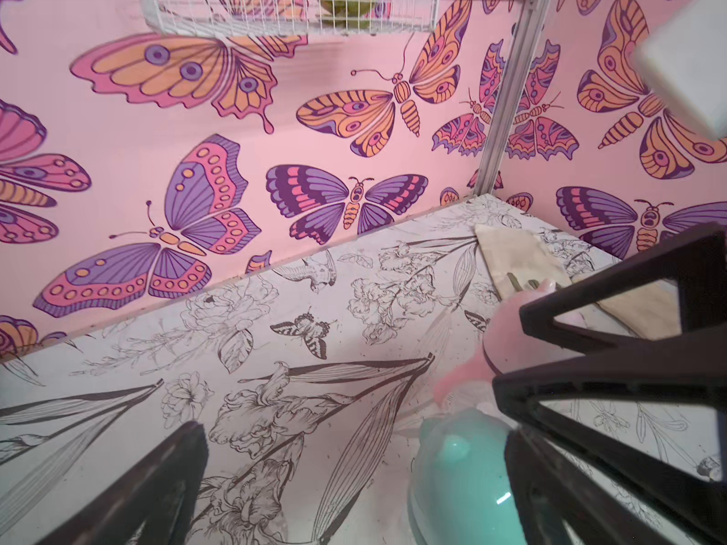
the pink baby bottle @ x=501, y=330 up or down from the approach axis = down
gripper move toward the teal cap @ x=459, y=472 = 0.048 meters right, 0.058 meters down and 0.026 meters forward
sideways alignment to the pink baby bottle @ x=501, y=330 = 0.111 meters right
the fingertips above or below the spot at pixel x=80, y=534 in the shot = above
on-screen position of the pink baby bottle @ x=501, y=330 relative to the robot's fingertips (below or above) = above
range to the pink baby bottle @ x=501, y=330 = 0.235 meters
